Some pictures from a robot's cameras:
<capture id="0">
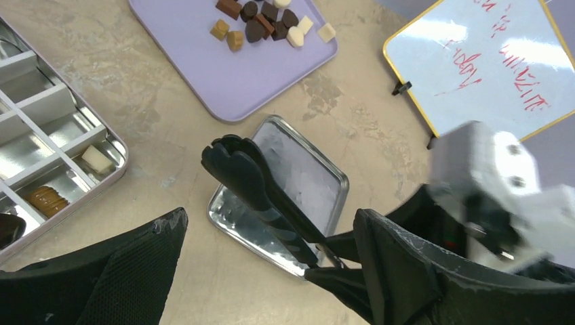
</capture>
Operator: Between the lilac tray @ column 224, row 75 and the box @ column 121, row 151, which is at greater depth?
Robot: the lilac tray
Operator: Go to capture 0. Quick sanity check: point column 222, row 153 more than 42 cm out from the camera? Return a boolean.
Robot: false
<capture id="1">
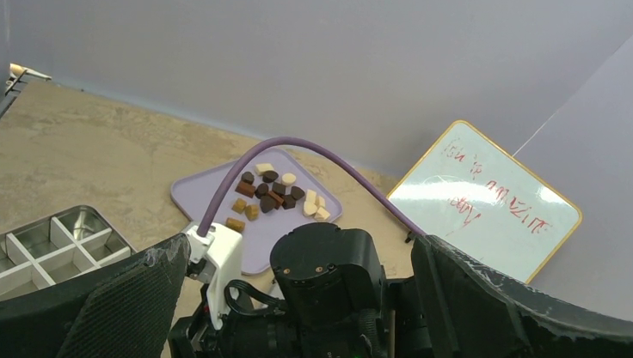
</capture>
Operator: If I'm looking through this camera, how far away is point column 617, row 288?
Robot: 75 cm
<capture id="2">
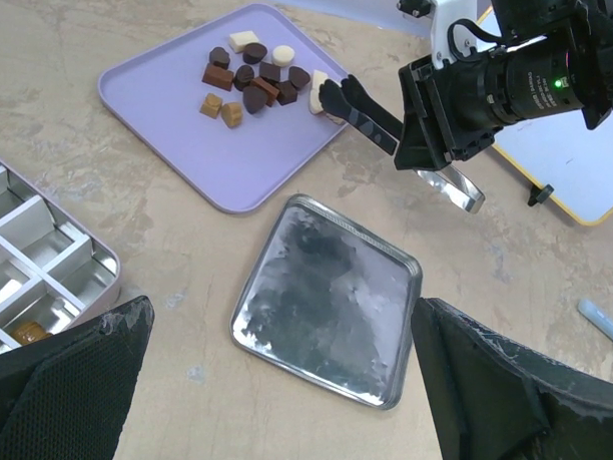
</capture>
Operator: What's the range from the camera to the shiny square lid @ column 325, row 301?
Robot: 45 cm
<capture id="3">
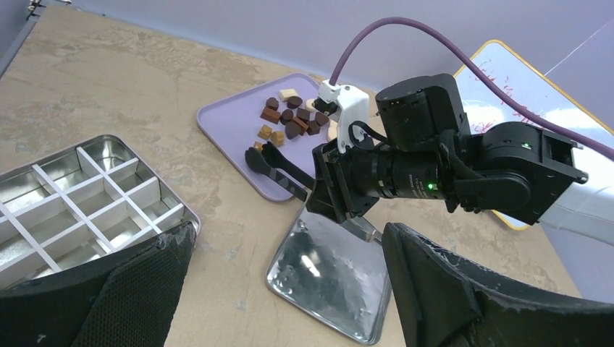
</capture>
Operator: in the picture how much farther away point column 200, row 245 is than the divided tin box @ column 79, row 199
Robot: 6 cm
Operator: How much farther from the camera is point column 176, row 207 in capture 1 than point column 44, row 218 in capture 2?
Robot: 26 cm
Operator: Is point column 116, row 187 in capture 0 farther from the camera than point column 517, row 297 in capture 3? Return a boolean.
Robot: true
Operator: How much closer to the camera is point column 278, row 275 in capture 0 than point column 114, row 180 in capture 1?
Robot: 20 cm
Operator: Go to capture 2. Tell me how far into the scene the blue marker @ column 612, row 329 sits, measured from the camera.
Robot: 60 cm
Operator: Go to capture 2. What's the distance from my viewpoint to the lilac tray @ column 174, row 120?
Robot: 48 cm
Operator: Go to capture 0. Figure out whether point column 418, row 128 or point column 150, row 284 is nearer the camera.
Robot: point column 150, row 284
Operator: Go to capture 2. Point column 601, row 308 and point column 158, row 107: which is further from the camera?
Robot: point column 601, row 308
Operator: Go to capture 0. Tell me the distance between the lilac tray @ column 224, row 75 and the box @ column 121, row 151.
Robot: 19 cm
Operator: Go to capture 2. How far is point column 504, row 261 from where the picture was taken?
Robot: 59 cm
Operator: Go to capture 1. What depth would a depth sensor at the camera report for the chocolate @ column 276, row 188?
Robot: 74 cm
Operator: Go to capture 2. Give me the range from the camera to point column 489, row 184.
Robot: 65 cm
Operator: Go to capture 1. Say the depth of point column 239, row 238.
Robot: 30 cm
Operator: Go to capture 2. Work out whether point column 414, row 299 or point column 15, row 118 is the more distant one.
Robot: point column 414, row 299
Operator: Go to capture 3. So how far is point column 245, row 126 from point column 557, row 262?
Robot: 78 cm
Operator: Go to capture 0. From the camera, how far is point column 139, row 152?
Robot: 34 cm
